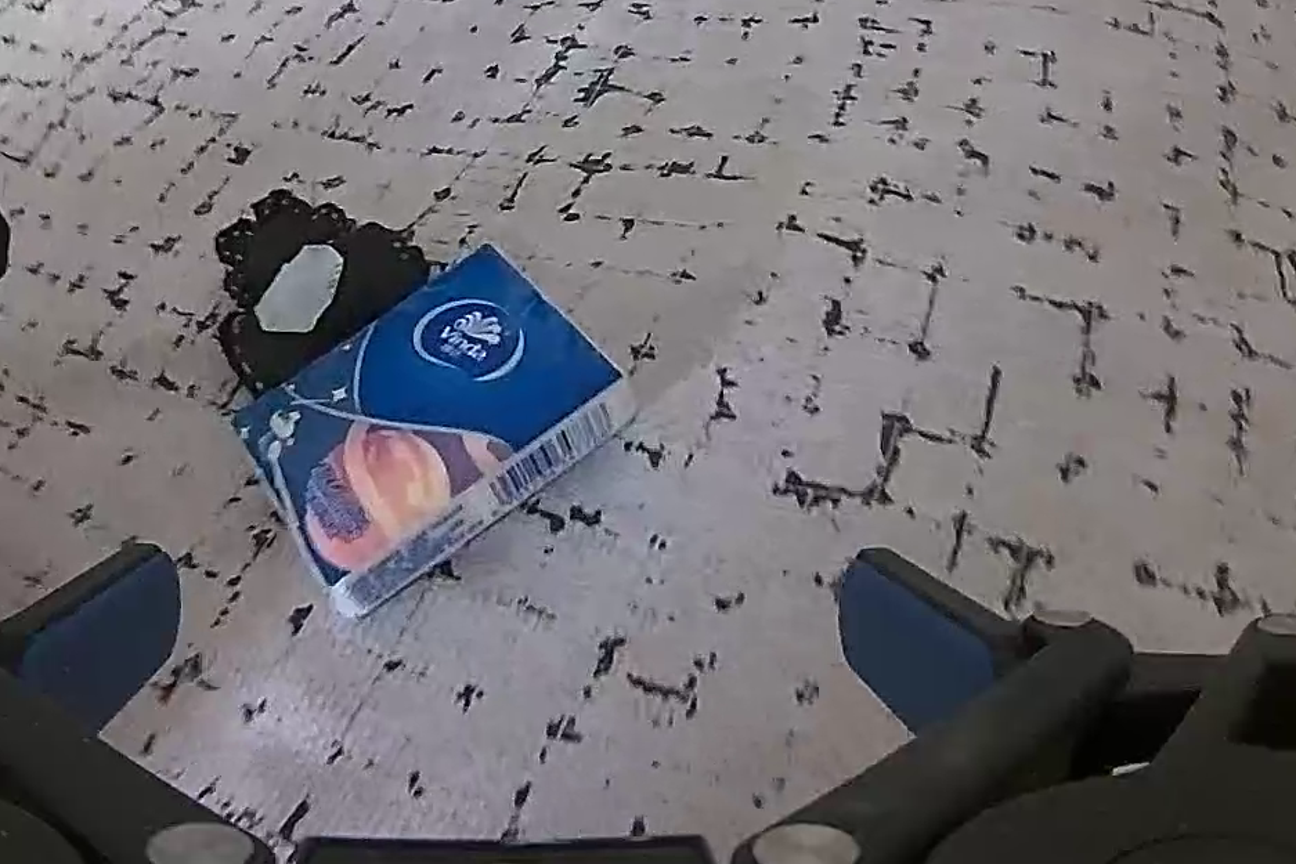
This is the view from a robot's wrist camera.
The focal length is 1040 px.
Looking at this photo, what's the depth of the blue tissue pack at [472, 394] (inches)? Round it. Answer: about 8 inches
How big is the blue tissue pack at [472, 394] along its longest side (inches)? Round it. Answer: about 3 inches
